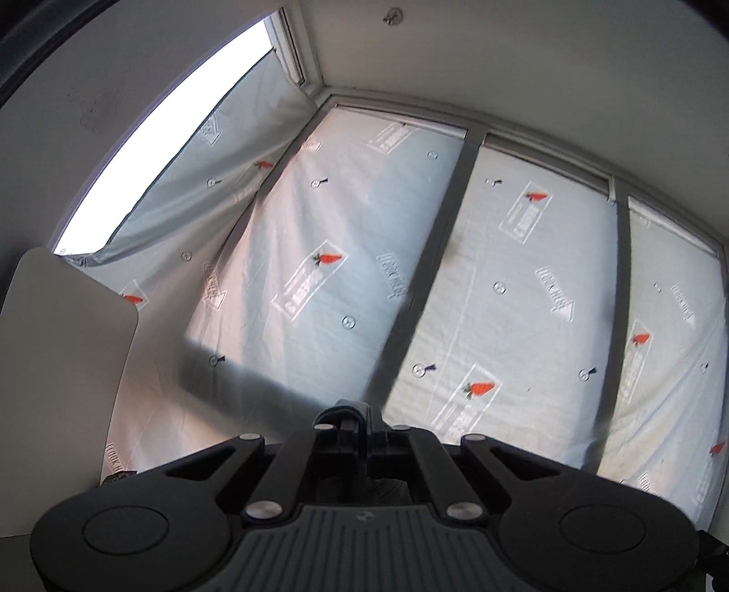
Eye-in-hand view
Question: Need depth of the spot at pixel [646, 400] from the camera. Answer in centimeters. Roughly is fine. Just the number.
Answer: 65

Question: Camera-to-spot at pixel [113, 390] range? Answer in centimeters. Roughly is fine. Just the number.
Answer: 68

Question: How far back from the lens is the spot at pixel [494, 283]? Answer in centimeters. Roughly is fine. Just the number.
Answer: 80

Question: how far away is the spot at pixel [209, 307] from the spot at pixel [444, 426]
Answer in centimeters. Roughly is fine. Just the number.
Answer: 69

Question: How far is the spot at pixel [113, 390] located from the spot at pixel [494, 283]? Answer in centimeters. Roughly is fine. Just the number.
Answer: 99

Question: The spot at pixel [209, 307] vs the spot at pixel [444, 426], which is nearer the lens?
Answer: spot at pixel [444, 426]

